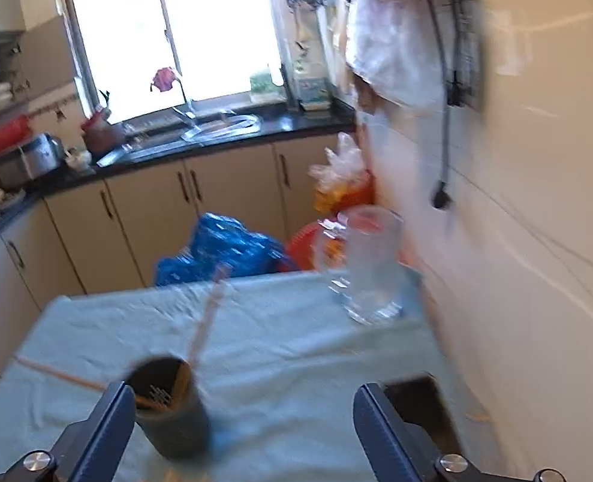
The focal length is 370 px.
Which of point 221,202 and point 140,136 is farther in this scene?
point 140,136

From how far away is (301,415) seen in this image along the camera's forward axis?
391 mm

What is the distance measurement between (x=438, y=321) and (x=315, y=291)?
1.211ft

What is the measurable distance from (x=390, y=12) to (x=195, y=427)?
2.293 ft

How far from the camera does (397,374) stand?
43.1cm

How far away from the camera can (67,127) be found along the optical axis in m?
1.77

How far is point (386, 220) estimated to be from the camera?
0.49 meters

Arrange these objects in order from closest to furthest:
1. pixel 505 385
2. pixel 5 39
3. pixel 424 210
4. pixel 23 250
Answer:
pixel 505 385, pixel 424 210, pixel 23 250, pixel 5 39

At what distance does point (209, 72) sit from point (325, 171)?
3.417 feet

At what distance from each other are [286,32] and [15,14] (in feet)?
5.05

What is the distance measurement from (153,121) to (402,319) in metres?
1.85

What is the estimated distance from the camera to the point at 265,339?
0.51 metres

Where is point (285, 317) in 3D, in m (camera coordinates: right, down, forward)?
(-0.017, 0.116, 0.552)

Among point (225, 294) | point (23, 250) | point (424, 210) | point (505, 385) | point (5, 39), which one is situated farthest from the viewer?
point (5, 39)

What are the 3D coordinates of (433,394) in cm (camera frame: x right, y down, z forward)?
(16.6, 17.2, 38.4)

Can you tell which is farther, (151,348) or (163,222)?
(163,222)

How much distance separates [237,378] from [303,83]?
158.5 cm

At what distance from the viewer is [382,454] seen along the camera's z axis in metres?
0.09

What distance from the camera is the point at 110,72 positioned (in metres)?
1.77

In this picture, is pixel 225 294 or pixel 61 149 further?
pixel 61 149

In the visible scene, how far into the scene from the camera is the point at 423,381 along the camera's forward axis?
40.4 centimetres

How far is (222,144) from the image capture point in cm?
141.4

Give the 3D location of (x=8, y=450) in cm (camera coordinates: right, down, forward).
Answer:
(-39.1, 28.0, 32.7)
